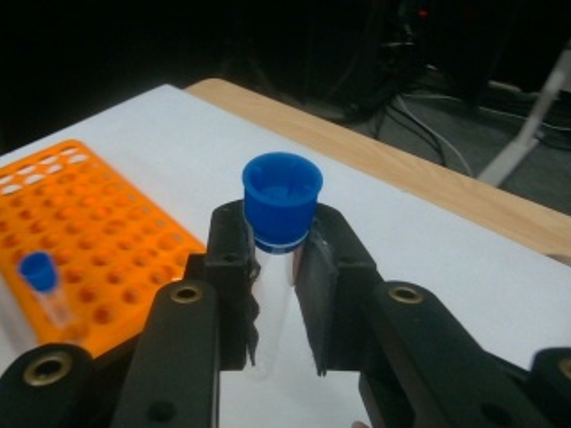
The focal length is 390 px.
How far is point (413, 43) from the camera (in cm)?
169.6
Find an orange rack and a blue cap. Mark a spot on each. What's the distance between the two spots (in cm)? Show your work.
Orange rack: pixel (56, 204), depth ≈ 33.7 cm
Blue cap: pixel (281, 175), depth ≈ 7.6 cm
Difference across the image ≈ 16.5 cm
Depth difference = 33.7 - 7.6 = 26.1 cm
Distance = sqrt(difference across the image^2 + depth difference^2) = sqrt(16.5^2 + 26.1^2) = 30.9 cm
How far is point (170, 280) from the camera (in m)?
0.273
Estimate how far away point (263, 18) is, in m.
1.454
